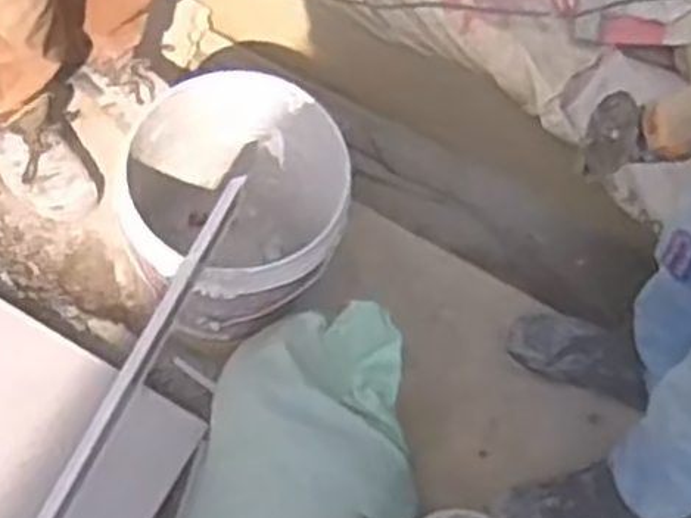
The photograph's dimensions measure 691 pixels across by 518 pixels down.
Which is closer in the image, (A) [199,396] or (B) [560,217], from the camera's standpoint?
(A) [199,396]

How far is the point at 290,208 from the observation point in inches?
61.56

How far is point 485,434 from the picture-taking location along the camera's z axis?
1.565 m

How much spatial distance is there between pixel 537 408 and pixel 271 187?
1.678 feet

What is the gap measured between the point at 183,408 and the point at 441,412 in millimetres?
404

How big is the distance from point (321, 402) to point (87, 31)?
655 millimetres

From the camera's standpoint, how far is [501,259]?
190.1cm

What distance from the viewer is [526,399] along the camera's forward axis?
1.572 meters

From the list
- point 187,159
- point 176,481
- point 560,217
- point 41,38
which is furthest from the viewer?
point 560,217

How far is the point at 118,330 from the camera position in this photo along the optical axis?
1449 mm

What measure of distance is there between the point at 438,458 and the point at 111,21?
81.2 centimetres

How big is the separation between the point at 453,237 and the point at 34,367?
2.872 feet

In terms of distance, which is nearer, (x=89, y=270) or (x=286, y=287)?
(x=286, y=287)

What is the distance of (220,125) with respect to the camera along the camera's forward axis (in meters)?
1.497

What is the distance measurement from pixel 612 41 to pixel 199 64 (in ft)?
2.464

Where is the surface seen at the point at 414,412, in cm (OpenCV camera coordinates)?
(10.1, 23.0, 157.2)

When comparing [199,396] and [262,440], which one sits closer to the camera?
[262,440]

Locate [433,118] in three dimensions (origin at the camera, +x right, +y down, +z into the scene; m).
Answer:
(0.155, -0.249, 1.832)

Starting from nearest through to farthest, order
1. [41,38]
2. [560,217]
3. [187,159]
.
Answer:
[41,38]
[187,159]
[560,217]

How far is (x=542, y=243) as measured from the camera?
6.087ft

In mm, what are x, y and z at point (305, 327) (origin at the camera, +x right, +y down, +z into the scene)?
(-54, 91, 1370)

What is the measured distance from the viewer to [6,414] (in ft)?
4.384

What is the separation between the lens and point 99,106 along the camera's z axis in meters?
1.670
